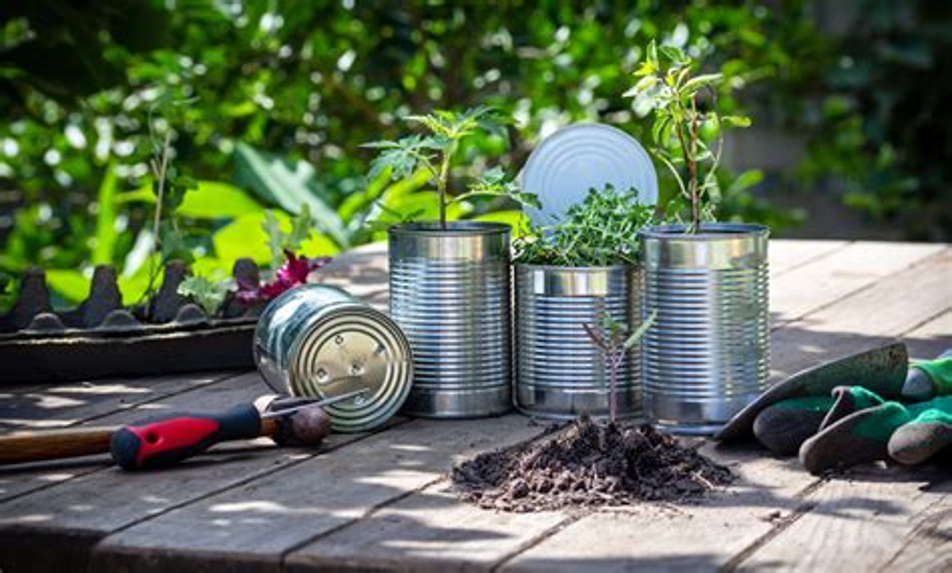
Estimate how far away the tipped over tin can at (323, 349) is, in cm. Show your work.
Endpoints: (263, 310), (405, 401)
Actual size ≈ 21.1 cm
Apparent size = √((405 − 263)² + (401 − 310)²) = 169 px
Focal length ≈ 1640 px
Depth = focal length × actual size / apparent size = 1640 × 21.1 / 169 = 204.8 cm
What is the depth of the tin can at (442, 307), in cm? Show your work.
Endpoints: (449, 222), (451, 417)
Actual size ≈ 25.2 cm
Apparent size = √((451 − 449)² + (417 − 222)²) = 195 px
Depth = focal length × actual size / apparent size = 1640 × 25.2 / 195 = 211.9 cm
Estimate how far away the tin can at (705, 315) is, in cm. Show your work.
Endpoints: (705, 222), (705, 434)
Actual size ≈ 25.5 cm
Apparent size = 434 − 222 = 212 px
Depth = focal length × actual size / apparent size = 1640 × 25.5 / 212 = 197.3 cm
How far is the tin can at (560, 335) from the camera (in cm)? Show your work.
Endpoints: (575, 267), (575, 416)
Actual size ≈ 18.9 cm
Apparent size = 416 − 267 = 149 px
Depth = focal length × actual size / apparent size = 1640 × 18.9 / 149 = 208.0 cm
